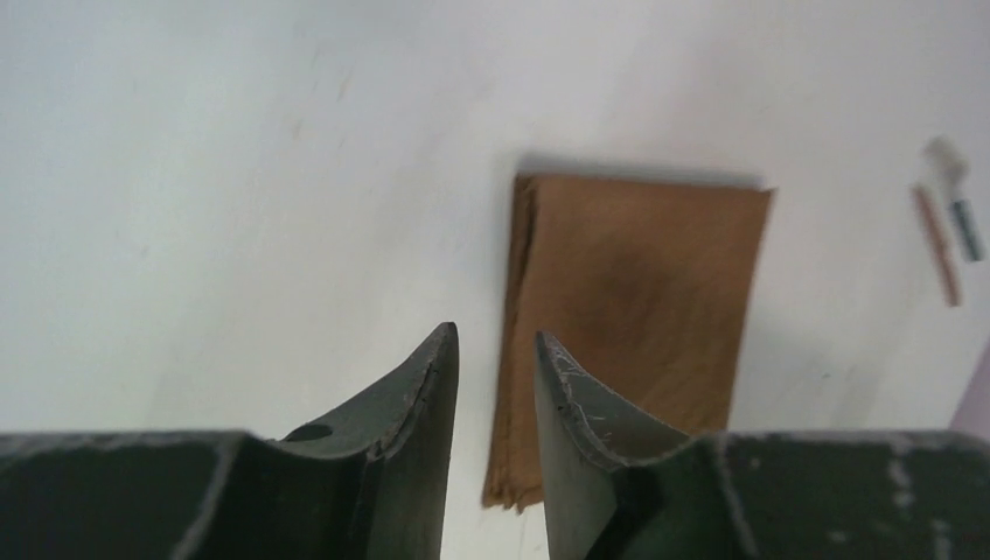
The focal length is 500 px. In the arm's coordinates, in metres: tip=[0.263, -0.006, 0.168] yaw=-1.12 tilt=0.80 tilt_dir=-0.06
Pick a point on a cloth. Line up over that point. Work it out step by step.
Cloth: pixel (634, 251)
Where the gripper would land: (370, 265)
Gap right in the image ~ 0.185 m
Gap up in the image ~ -0.003 m
Image right, in the arm's axes = (cos(yaw), sin(yaw)) = (cos(-1.12), sin(-1.12)) = (0.436, -0.900)
Image up, in the arm's axes = (-sin(yaw), cos(yaw)) = (0.900, 0.436)
Move = gap right * image right + gap up * image up = 0.185 * (0.436, -0.900) + (-0.003) * (0.900, 0.436) = (0.078, -0.168) m
Target = tip + move = (0.263, -0.006) + (0.078, -0.168) = (0.341, -0.174) m
Length of the move = sqrt(0.078**2 + (-0.168)**2) = 0.185 m
Lined up before the move (within 0.02 m)? 0.185 >= 0.02, so no
